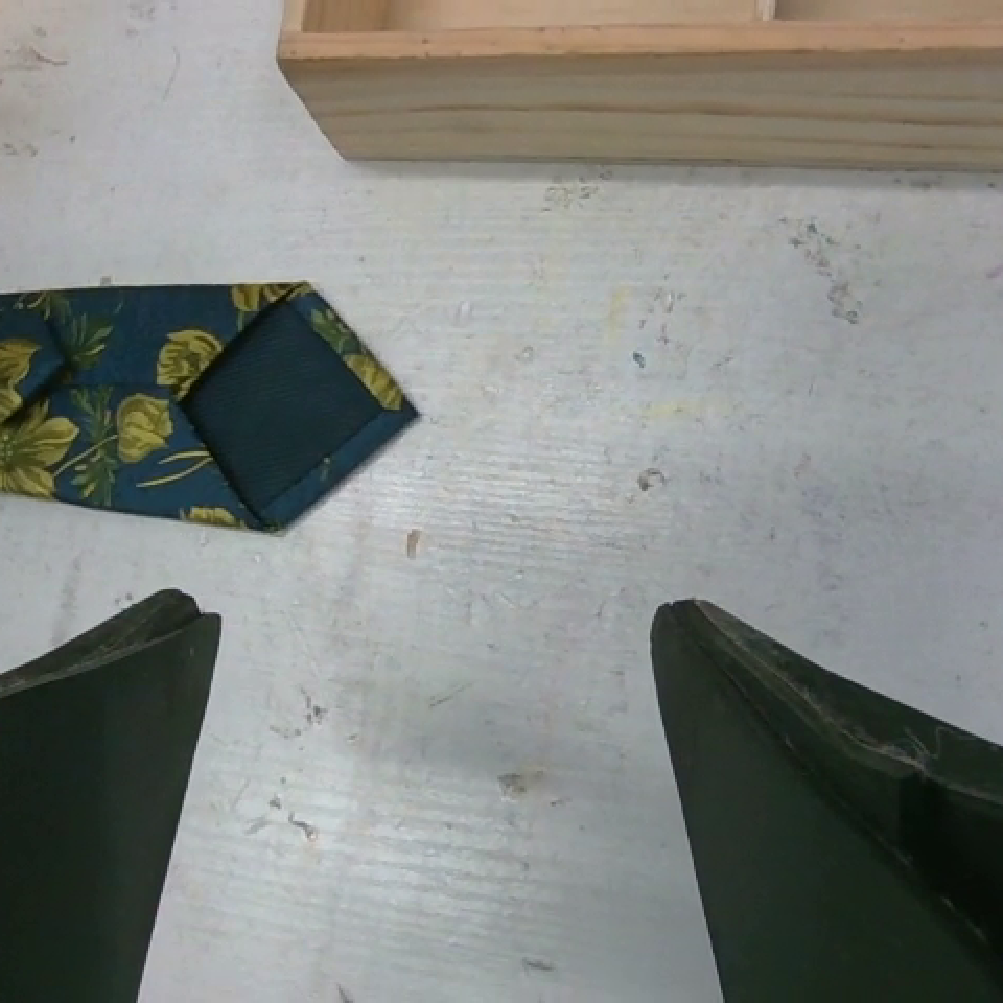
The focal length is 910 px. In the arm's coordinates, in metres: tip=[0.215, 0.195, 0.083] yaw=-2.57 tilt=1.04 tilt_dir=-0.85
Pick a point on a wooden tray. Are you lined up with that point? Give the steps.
Wooden tray: pixel (991, 84)
Going straight down, the gripper lands at: (514, 621)
Offset right in the picture ≈ 0.108 m
Offset up in the picture ≈ 0.109 m
Picture right, in the arm's axes = (cos(yaw), sin(yaw)) = (cos(-2.57), sin(-2.57)) = (-0.841, -0.541)
Picture up, in the arm's axes = (-sin(yaw), cos(yaw)) = (0.541, -0.841)
Move = offset right × picture right + offset up × picture up = 0.108 × (-0.841, -0.541) + 0.109 × (0.541, -0.841) = (-0.032, -0.150) m
Target = tip + move = (0.215, 0.195) + (-0.032, -0.150) = (0.183, 0.045) m
Distance to move = √((-0.032)² + (-0.150)²) = 0.153 m
Lined up (within 0.02 m)? 0.153 ≥ 0.02, so no
